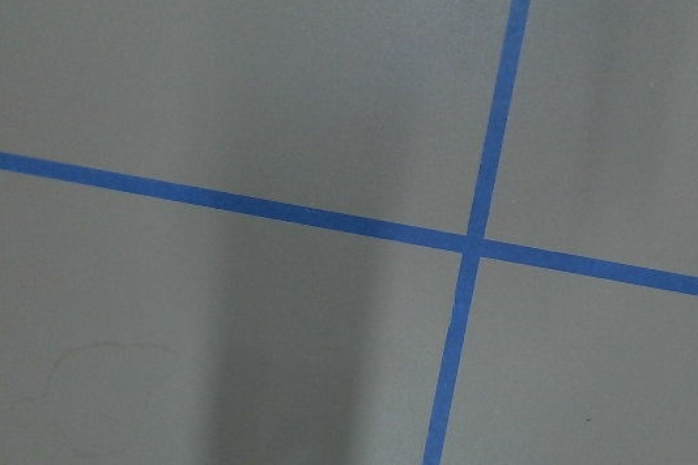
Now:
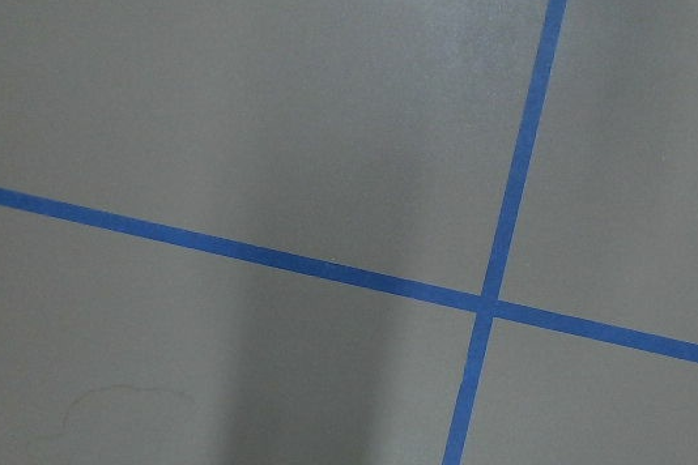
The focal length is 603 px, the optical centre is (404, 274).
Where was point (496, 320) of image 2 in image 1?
[483, 260]
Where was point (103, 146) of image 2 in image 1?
[67, 96]
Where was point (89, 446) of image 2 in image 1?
[75, 405]
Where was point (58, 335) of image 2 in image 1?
[34, 294]
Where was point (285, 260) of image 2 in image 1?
[263, 207]
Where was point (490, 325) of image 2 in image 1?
[477, 265]
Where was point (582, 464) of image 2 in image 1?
[575, 402]
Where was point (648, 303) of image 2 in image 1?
[639, 236]
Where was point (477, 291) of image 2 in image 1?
[463, 231]
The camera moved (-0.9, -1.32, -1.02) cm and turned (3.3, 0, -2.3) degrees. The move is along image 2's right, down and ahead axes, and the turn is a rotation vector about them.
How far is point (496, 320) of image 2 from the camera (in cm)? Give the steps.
Same point in image 1: (483, 260)
Lens distortion: small
Without the rotation = (483, 260) rotated by (-3.3, 0, 2.3) degrees = (483, 298)
Shift in y = 298 - 320 = -22 px
Pixels from centre = 298 - 274 = 24 px
Depth = (focal length · move down - pixels from centre · move ahead) / shift = (603 · (-1.32) - 24 · (-1.02)) / (-22) = (-795.96 - (-24.48)) / (-22) = -771.48 / (-22) = 35.1 cm
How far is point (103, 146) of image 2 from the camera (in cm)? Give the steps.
Same point in image 1: (67, 96)
Lens distortion: small
Without the rotation = (67, 96) rotated by (-3.3, 0, 2.3) degrees = (79, 120)
Shift in y = 120 - 146 = -26 px
Pixels from centre = 120 - 274 = -154 px
Depth = (focal length · move down - pixels from centre · move ahead) / shift = (603 · (-1.32) - (-154) · (-1.02)) / (-26) = (-795.96 - 157.08) / (-26) = -953.04 / (-26) = 36.7 cm
